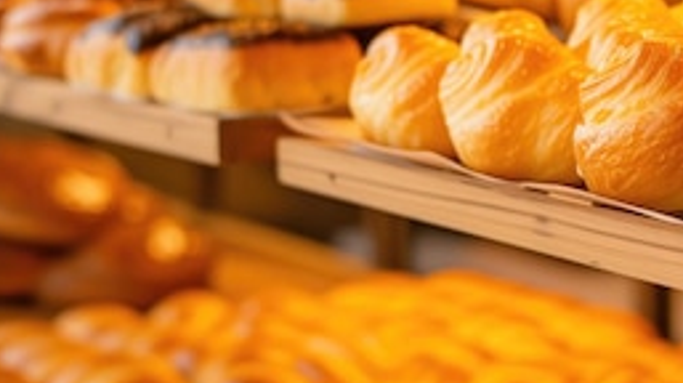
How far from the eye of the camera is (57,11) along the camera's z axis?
3.17 m

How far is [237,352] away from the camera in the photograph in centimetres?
350

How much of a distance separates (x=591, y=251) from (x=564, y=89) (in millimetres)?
251

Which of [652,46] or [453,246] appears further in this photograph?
[453,246]

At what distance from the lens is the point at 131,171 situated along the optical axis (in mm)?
5664

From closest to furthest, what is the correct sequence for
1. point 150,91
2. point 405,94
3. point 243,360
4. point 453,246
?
point 405,94 → point 150,91 → point 243,360 → point 453,246

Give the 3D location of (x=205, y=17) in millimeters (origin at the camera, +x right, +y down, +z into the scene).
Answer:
(-187, -241, 2913)

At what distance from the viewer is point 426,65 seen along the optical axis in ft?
7.62

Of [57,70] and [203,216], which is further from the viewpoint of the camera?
[203,216]

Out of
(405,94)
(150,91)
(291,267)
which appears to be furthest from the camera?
(291,267)

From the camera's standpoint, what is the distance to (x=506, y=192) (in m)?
2.06

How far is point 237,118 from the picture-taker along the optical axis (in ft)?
8.47

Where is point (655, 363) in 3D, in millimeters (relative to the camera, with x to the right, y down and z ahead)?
(489, 267, 3238)

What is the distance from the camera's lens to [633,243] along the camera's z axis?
6.07ft

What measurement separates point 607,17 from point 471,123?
0.75 ft

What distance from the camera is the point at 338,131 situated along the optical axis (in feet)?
8.24

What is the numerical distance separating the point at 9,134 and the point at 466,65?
3.30 m

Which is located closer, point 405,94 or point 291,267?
point 405,94

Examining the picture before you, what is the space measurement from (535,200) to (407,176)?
0.80 feet

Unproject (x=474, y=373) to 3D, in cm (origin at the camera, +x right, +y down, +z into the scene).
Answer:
(21, 28, 324)

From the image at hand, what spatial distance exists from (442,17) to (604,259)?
91 centimetres

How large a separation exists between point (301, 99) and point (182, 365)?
1036 millimetres

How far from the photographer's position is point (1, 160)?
4689mm
